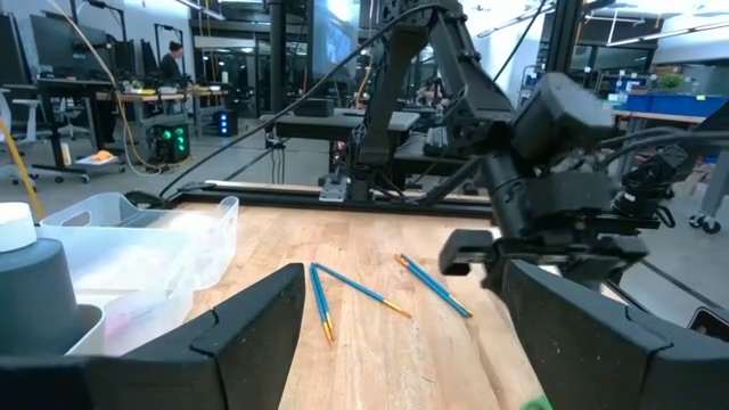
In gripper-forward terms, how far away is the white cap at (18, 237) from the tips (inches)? 3.9 in.
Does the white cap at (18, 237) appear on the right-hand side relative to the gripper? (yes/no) No.
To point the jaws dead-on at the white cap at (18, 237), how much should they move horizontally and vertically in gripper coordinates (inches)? Left 8.5 in, down 1.3 in.
